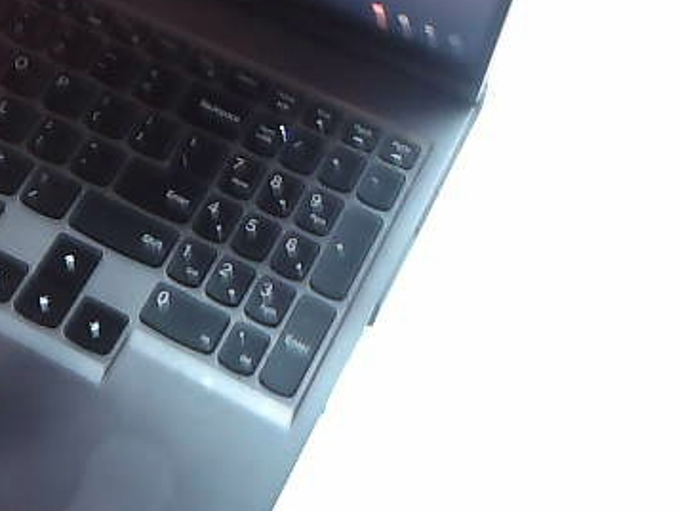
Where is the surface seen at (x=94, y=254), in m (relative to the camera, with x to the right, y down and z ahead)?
(-0.085, 0.000, 0.297)

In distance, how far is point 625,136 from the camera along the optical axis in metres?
0.343

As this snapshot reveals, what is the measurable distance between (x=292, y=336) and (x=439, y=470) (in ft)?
0.224

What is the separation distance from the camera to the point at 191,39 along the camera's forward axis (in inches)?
12.86

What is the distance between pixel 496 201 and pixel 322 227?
0.242 ft

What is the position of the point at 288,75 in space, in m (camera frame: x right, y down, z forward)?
(-0.019, -0.067, 0.322)

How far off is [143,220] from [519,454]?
15.3 cm

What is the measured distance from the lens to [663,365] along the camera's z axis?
313 mm

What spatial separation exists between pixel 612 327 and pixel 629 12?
135 millimetres

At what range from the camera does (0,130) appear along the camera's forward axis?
0.312 m

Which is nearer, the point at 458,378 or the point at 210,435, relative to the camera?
the point at 210,435

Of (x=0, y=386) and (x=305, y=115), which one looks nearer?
(x=0, y=386)

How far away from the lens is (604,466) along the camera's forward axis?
0.301m

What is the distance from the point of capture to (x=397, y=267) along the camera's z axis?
0.299 meters

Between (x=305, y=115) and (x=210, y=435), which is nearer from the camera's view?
(x=210, y=435)

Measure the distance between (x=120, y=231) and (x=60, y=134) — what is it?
4.6cm

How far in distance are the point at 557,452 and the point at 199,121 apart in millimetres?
172

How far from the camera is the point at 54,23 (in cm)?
32.8

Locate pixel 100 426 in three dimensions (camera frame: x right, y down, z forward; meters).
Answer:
(-0.078, 0.055, 0.279)

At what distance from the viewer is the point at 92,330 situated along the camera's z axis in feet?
0.946

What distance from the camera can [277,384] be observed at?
0.283m
